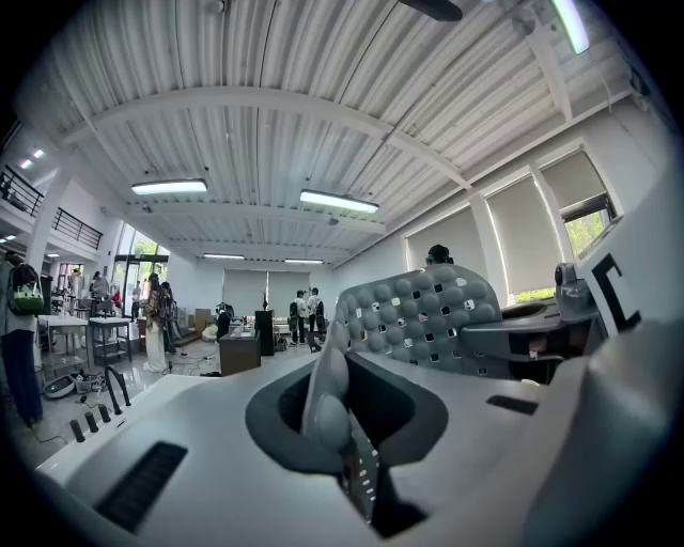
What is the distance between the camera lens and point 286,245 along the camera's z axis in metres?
4.229

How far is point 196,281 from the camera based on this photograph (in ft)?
12.966

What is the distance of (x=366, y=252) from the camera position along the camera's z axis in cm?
443.8

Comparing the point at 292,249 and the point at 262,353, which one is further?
the point at 292,249

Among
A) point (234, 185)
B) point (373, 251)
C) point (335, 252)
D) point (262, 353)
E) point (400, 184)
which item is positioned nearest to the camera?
point (234, 185)

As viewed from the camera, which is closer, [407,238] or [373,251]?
[407,238]

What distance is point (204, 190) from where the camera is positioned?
57.50 inches

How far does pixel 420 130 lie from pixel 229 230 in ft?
12.650

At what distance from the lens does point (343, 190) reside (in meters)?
2.324

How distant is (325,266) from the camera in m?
5.135

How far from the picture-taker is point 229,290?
13.858 ft

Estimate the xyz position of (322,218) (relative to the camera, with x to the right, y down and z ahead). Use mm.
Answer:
(-323, -960, 2824)

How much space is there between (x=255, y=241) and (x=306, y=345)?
305.3cm

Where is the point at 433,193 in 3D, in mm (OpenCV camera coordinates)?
(1571, -1308, 2337)

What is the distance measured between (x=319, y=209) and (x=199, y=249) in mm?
3428

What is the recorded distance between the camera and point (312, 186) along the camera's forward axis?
2.173 metres

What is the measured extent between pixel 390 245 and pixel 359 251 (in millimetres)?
1056

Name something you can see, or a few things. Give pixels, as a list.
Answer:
- mat [422,315]
